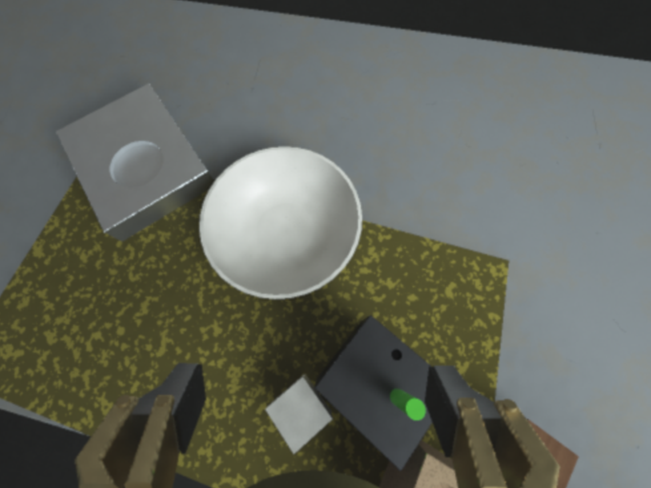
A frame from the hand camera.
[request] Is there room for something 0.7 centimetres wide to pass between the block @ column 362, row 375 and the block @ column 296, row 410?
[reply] No.
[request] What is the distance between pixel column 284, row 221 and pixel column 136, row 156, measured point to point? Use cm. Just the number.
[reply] 17.0
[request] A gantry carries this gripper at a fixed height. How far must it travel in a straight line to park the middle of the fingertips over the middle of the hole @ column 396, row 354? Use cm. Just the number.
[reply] 5.5
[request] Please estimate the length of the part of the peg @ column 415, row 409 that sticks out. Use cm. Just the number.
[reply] 4.5
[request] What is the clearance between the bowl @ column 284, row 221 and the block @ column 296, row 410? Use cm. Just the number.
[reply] 6.0
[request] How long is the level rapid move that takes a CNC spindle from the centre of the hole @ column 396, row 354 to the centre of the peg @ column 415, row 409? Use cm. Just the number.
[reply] 2.6
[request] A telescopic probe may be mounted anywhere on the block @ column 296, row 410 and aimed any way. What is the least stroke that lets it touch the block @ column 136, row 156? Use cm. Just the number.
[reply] 20.7
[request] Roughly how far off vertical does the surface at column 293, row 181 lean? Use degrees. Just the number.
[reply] 50
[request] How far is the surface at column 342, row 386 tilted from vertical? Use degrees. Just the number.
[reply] 90
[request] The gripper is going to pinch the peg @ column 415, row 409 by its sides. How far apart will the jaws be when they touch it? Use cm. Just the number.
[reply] 1.0
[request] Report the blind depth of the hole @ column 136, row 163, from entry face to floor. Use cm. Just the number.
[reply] 0.6
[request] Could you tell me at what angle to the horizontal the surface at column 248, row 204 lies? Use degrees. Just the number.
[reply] 35
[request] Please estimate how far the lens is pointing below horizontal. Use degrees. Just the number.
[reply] 73
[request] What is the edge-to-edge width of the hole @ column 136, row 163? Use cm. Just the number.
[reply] 5.4
